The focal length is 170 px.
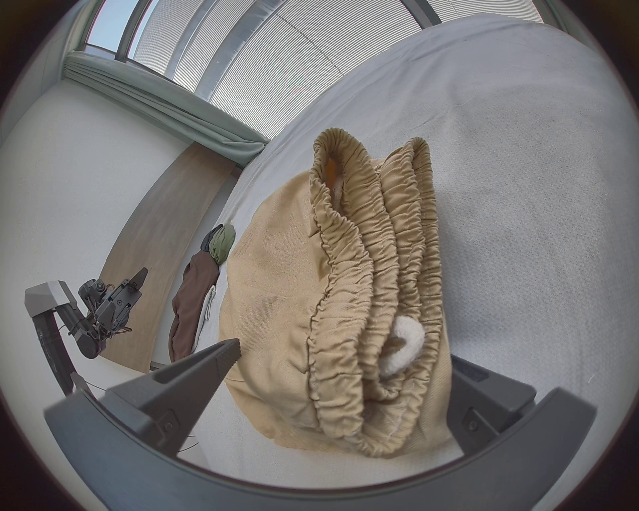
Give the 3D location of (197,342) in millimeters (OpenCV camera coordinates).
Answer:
(-308, 220, 354)

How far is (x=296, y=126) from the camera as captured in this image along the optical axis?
23.39 inches

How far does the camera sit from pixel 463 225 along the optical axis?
0.075 m

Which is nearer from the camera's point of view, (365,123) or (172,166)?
(365,123)

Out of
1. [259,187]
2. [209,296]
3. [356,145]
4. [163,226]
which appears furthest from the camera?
[163,226]

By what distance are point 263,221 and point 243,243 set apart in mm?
33

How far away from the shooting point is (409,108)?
144 mm

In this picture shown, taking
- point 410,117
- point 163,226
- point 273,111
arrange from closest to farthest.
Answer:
point 410,117 → point 163,226 → point 273,111

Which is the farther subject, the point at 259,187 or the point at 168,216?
the point at 168,216

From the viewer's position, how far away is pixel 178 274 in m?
0.774

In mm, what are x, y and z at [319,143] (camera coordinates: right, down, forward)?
(0, -62, 84)

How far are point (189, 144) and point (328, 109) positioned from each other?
48.96 inches

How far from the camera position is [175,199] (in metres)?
0.836

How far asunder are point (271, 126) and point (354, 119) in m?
1.105

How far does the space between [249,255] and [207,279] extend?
0.344 m

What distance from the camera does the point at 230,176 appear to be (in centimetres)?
115.5

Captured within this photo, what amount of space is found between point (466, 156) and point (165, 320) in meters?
1.124

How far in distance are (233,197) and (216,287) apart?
599 mm

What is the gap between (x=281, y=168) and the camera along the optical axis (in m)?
0.398

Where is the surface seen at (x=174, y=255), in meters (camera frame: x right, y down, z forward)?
(-0.792, -0.001, 0.775)

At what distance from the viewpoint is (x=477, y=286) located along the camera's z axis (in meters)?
0.061

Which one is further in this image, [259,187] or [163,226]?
[163,226]

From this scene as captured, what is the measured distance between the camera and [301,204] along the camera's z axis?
151 mm
